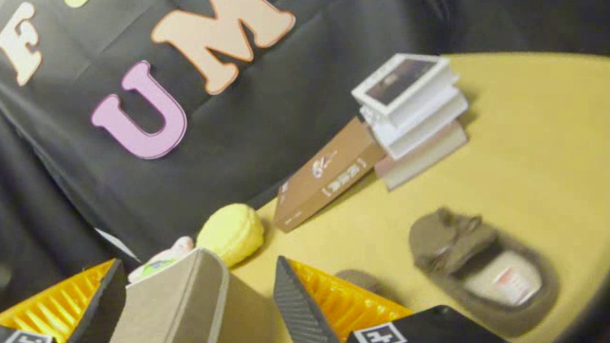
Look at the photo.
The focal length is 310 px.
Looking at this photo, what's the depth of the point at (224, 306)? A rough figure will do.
Roughly 0.33 meters
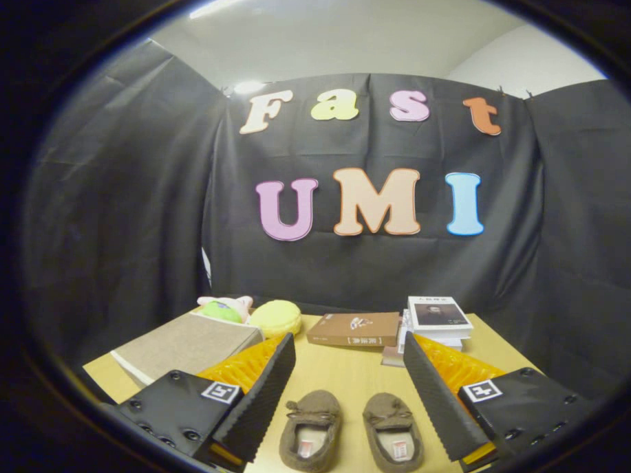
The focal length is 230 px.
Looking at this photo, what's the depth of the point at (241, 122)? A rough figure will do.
Roughly 1.10 meters
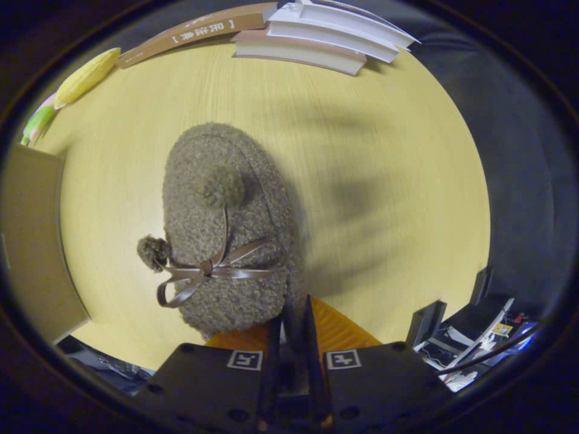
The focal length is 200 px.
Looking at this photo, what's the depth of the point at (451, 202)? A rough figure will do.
Roughly 0.20 meters
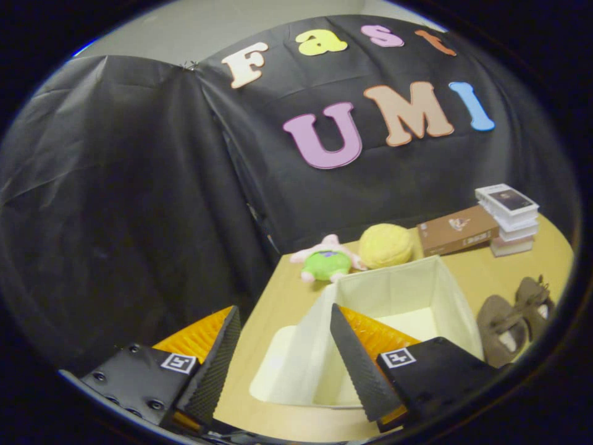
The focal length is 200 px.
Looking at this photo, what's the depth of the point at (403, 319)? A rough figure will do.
Roughly 0.33 meters
